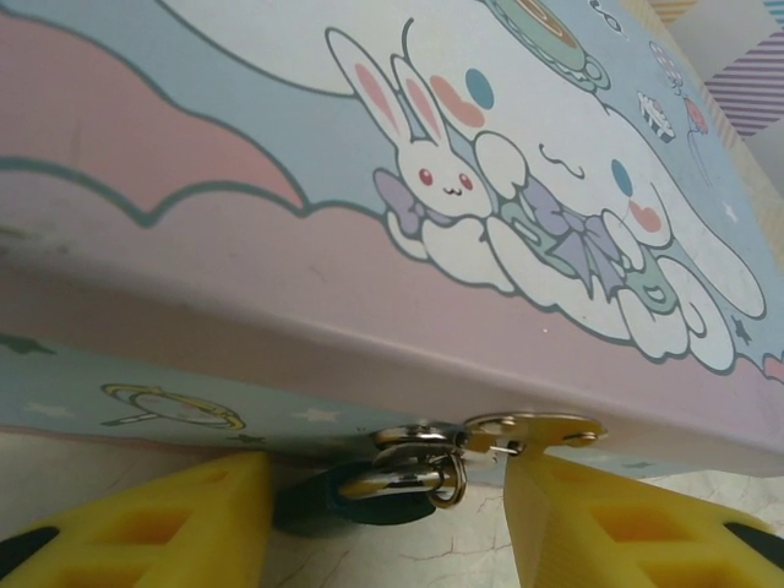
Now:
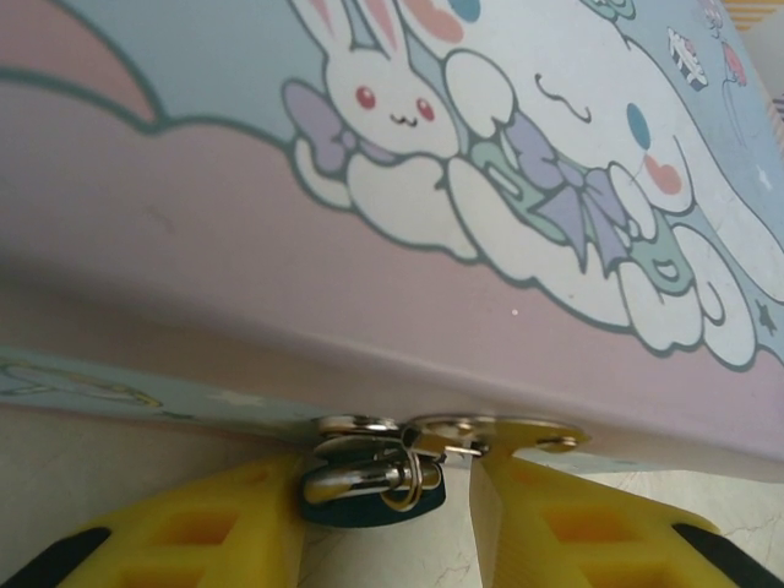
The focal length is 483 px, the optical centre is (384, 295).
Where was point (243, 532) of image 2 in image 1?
on the gripper
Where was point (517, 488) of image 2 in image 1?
on the gripper
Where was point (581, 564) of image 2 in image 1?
on the gripper
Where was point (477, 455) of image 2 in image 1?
on the gripper
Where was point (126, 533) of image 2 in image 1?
on the gripper
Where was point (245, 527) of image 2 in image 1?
on the gripper
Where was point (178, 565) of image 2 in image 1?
on the gripper
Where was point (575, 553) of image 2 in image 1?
on the gripper
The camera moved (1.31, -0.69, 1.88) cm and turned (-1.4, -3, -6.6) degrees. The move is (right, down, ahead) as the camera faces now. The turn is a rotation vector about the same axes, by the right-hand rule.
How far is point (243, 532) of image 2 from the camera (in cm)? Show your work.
Same point in image 1: it moves with the camera, so can't triangulate
Depth by eye ≈ 6.2 cm
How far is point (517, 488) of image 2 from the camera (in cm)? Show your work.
Same point in image 1: it moves with the camera, so can't triangulate
Depth by eye ≈ 7.4 cm
